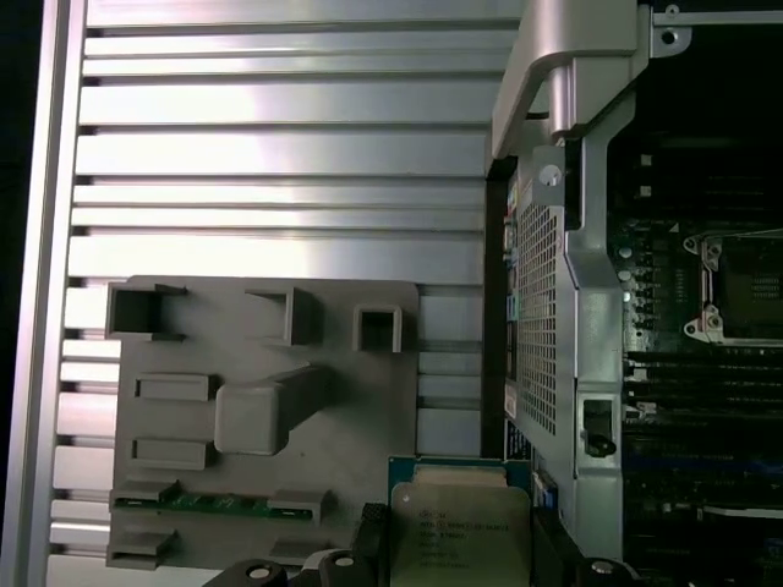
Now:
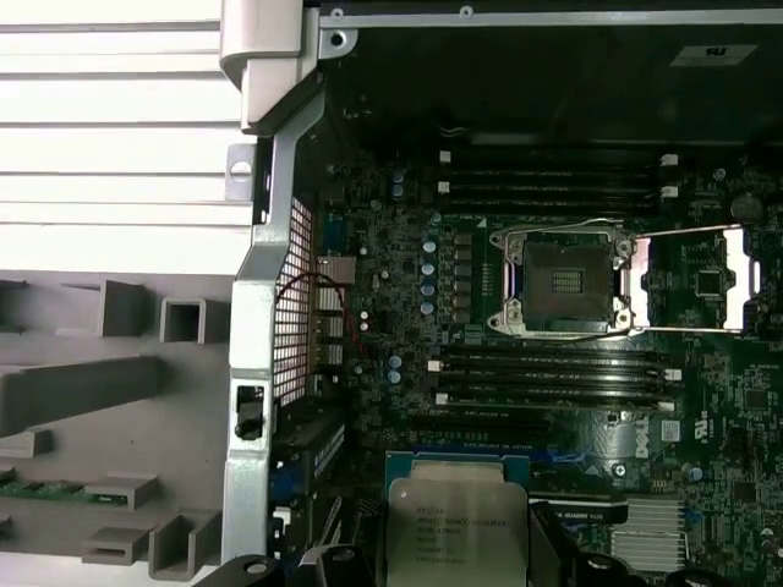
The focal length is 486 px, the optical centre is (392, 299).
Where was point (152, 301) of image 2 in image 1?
[320, 308]
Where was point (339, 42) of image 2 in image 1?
[671, 40]
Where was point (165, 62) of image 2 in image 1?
[327, 63]
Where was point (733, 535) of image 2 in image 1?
out of view
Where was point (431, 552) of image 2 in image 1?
moved
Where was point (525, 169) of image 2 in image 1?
[718, 173]
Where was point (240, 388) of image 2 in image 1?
[587, 402]
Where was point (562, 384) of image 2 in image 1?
[762, 392]
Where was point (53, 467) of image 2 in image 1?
[220, 480]
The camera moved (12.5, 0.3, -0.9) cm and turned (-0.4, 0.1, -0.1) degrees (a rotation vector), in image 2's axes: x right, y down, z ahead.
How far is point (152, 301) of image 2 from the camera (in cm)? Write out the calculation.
In image 1: (320, 308)
Lens distortion: small
Corrected for the turn = (320, 308) rotated by (0.4, -0.1, 0.1) degrees = (319, 304)
Shift in x = 319 − 152 = 167 px
Pixels from centre = 319 − 392 = -73 px
Depth = (focal length × move right − pixels from centre × move ahead) / shift = (486 × 12.5 − (-73) × (-0.9)) / 167 = (6075 − 65.7) / 167 = 6009.3 / 167 = 36.0 cm
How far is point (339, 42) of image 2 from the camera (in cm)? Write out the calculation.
In image 1: (671, 40)
Lens distortion: small
Corrected for the turn = (671, 40) rotated by (0.4, -0.1, 0.1) degrees = (671, 36)
Shift in x = 671 − 339 = 332 px
Pixels from centre = 671 − 392 = 279 px
Depth = (focal length × move right − pixels from centre × move ahead) / shift = (486 × 12.5 − 279 × (-0.9)) / 332 = (6075 − (-251.1)) / 332 = 6326.1 / 332 = 19.1 cm
